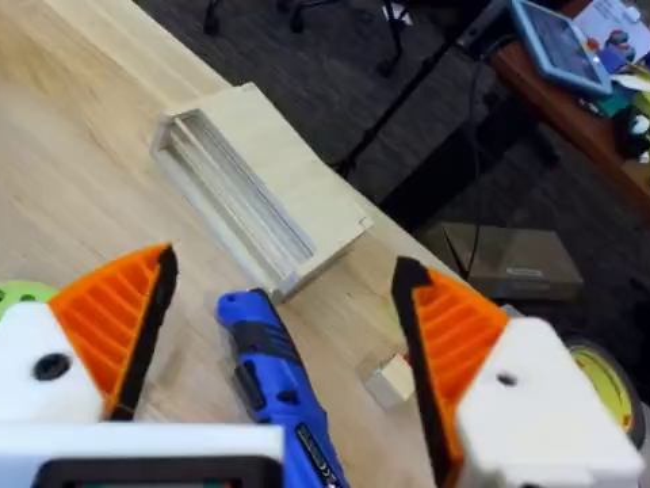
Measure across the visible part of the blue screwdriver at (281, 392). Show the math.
True size ~ 4.6 cm
Endpoints: (249, 407), (308, 381)
Apparent size = sqrt((308 - 249)**2 + (407 - 381)**2) = 64 px
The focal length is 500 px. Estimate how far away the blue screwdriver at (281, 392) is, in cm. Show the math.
Distance from the camera = focal length * true size / apparent size = 500 * 4.6 / 64 = 35.9 cm
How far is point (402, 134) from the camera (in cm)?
221.0
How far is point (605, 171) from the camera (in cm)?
111.1
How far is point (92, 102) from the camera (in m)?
0.458
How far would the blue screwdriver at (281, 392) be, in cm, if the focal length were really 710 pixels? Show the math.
Distance from the camera = focal length * true size / apparent size = 710 * 4.6 / 64 = 51.0 cm
